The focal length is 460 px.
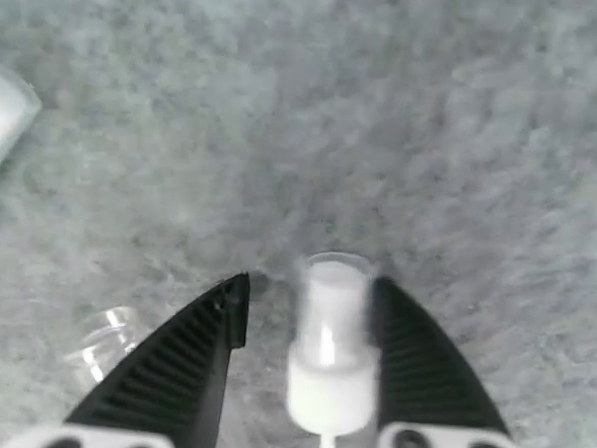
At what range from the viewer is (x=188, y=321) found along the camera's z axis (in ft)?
0.352

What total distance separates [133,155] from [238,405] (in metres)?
0.081

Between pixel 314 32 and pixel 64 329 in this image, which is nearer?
pixel 314 32

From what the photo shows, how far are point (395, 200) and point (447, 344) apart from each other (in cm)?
3.6

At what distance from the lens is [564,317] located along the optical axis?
0.411 ft

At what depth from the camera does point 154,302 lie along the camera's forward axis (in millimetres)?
127

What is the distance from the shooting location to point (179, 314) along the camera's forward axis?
109 mm

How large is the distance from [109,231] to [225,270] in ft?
0.104

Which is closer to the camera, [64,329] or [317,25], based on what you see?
[317,25]

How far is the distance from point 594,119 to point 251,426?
12.6cm

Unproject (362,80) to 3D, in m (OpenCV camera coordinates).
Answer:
(0.014, -0.032, 0.103)

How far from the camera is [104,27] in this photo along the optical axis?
0.102 meters

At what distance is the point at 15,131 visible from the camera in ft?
0.343

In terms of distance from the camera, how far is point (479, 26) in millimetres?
98

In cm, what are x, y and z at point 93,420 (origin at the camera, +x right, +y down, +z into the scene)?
(-3.6, 3.5, 8.1)

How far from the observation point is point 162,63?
0.342 ft

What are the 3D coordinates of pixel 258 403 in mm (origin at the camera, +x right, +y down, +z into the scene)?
(-12, 55, 140)

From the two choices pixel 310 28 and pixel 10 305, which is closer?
pixel 310 28

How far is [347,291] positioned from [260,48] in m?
0.061

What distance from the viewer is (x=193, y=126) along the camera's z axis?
0.109 meters

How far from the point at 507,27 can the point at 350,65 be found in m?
0.034
